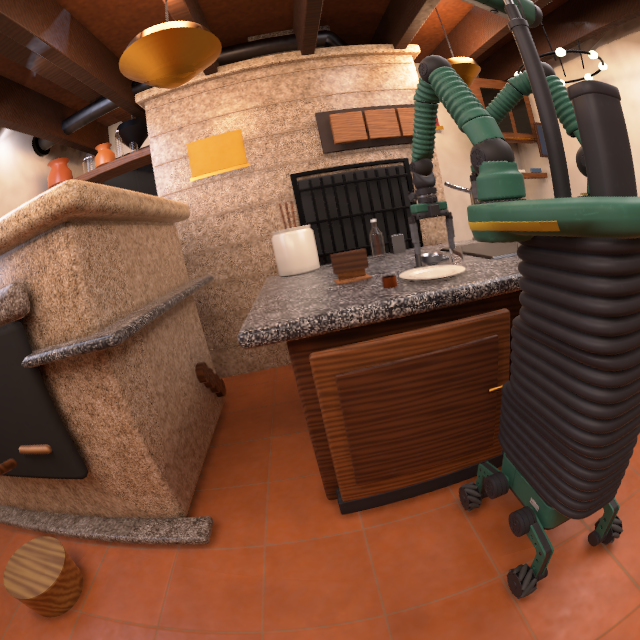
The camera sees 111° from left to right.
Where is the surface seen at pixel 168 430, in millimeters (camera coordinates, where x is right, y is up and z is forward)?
(-746, -544, 1451)

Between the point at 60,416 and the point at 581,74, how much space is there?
5159mm

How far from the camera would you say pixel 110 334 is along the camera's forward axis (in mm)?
968

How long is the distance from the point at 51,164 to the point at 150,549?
3.494 meters

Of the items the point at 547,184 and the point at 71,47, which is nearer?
the point at 71,47

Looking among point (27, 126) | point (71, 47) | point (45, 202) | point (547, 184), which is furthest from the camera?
point (547, 184)

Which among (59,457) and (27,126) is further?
(27,126)

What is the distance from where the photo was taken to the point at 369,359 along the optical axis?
108.0 cm

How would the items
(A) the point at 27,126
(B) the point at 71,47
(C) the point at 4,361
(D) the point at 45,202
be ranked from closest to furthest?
(D) the point at 45,202
(C) the point at 4,361
(B) the point at 71,47
(A) the point at 27,126

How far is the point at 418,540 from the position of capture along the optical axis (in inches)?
41.48

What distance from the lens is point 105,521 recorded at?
125.1 cm

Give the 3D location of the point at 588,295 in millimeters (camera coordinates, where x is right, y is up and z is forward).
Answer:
(526, 48, 498)

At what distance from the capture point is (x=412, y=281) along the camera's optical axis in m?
1.272

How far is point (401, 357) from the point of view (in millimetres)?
1089

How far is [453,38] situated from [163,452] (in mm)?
4415

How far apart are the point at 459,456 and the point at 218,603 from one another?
1.138 meters

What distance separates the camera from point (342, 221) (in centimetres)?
265.2

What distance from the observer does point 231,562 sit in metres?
1.081

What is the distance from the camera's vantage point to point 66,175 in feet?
7.911

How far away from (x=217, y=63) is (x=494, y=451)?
349.8 cm

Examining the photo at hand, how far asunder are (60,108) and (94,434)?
3306 millimetres

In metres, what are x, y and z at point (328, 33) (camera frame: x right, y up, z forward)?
(0.079, 2.666, 2.266)

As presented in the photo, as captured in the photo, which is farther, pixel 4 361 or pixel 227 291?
pixel 227 291
